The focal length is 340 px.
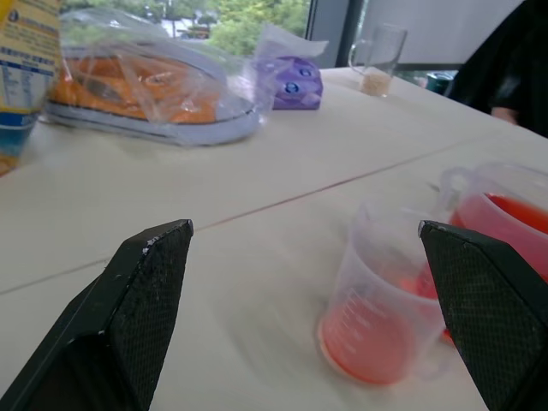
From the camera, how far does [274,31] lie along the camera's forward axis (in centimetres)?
48.6

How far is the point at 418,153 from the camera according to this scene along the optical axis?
469 millimetres

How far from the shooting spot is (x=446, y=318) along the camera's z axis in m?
0.087

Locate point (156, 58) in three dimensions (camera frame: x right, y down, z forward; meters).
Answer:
(-0.135, -0.170, 0.376)

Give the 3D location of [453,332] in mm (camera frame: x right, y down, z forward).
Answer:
(45, 31, 84)

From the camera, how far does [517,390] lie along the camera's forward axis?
6.2 cm

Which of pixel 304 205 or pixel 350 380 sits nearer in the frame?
pixel 350 380

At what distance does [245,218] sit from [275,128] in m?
0.209

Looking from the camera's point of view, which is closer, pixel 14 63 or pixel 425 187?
pixel 14 63

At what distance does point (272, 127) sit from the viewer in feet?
1.547

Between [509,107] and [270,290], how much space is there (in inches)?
41.51

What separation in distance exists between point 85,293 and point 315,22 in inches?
43.98

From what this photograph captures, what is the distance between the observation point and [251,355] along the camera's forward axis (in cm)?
19.9

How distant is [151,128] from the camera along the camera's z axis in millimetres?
387

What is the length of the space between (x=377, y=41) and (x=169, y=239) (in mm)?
664

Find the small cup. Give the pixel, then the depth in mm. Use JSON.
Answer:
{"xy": [377, 300], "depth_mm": 173}

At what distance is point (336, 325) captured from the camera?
0.204 m

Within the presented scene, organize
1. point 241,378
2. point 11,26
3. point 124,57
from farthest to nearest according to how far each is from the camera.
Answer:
point 124,57, point 11,26, point 241,378
